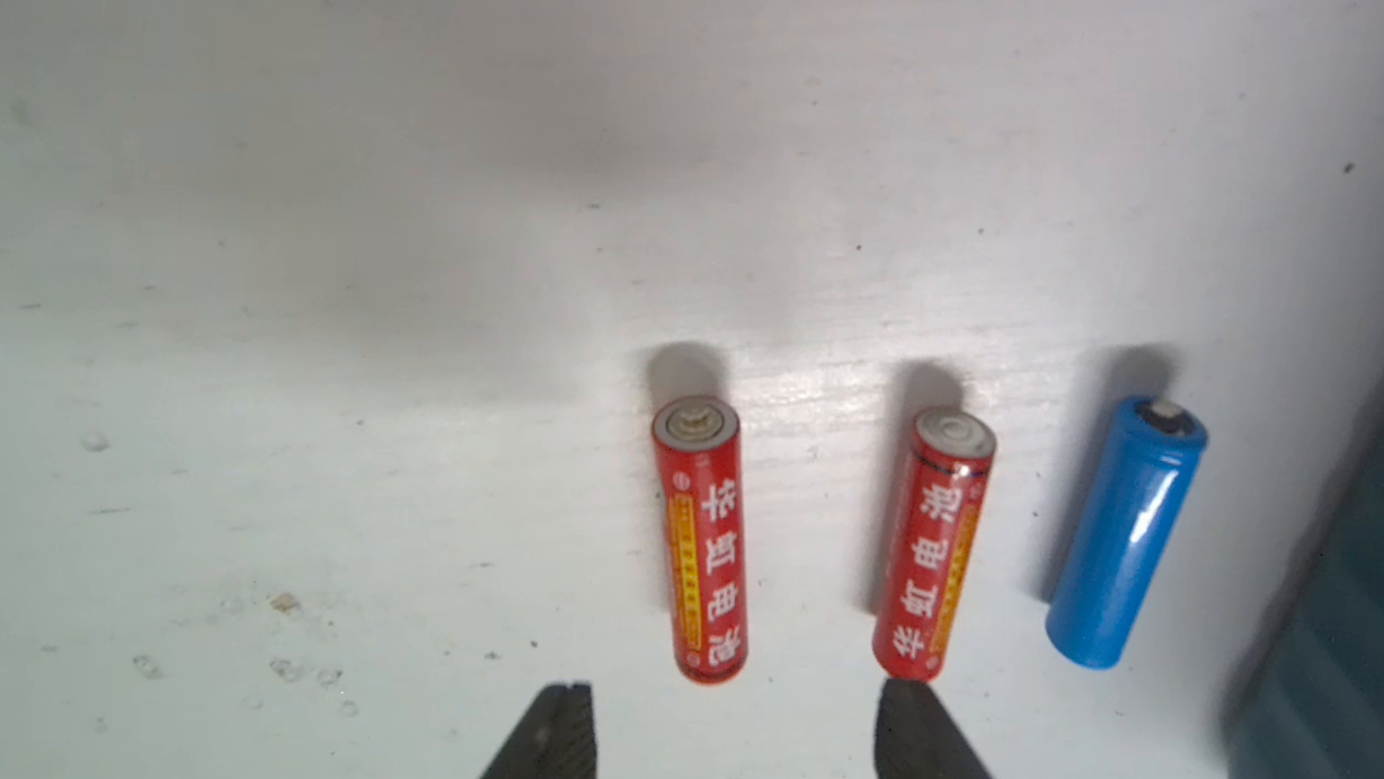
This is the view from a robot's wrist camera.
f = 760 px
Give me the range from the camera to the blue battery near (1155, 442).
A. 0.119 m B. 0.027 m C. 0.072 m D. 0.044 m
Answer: A
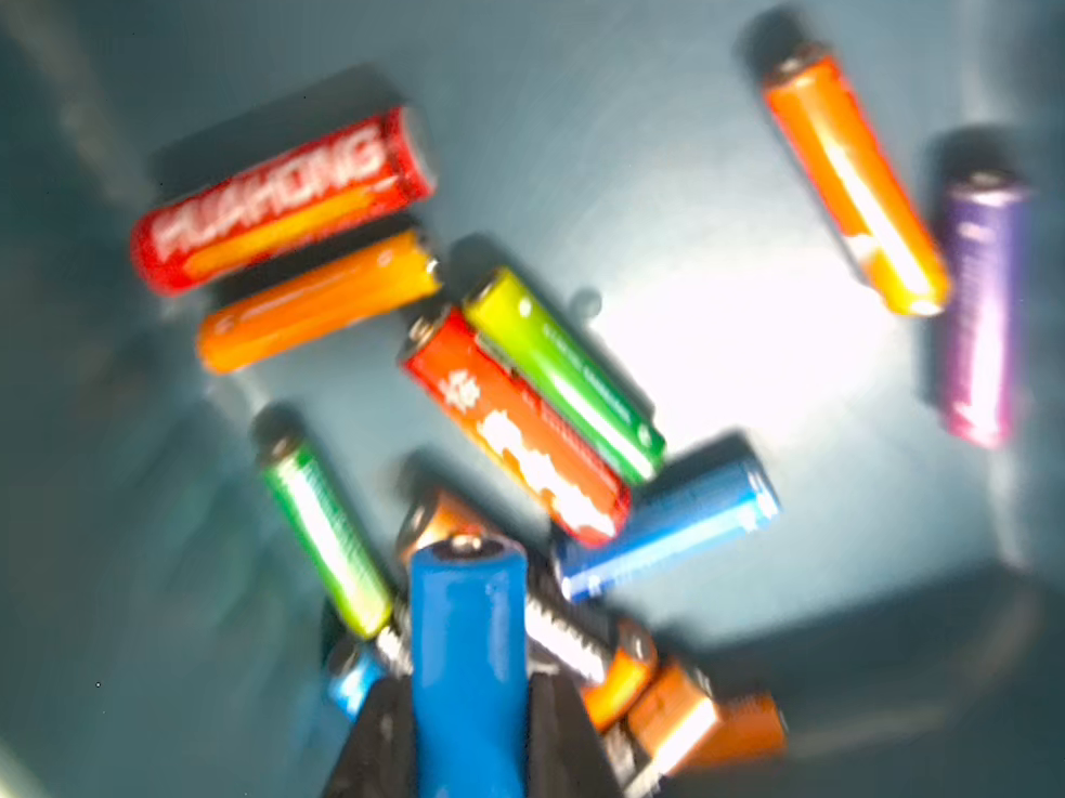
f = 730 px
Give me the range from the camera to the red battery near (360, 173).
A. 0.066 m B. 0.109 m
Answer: B
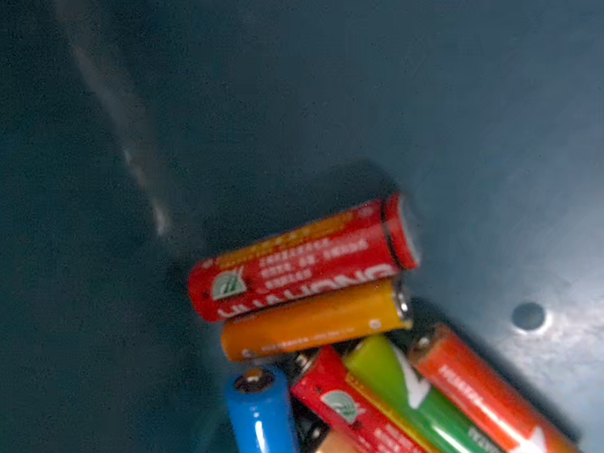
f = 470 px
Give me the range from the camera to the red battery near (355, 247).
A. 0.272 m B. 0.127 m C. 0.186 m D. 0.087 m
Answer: D
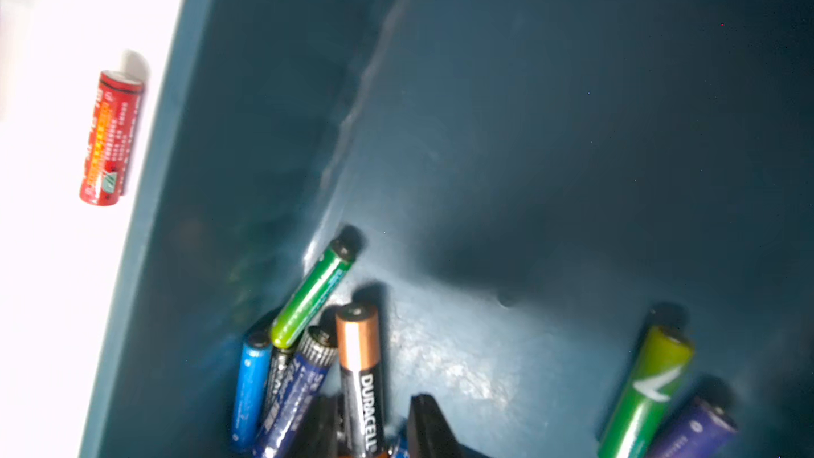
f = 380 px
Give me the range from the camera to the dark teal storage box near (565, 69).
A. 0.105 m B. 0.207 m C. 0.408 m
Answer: A
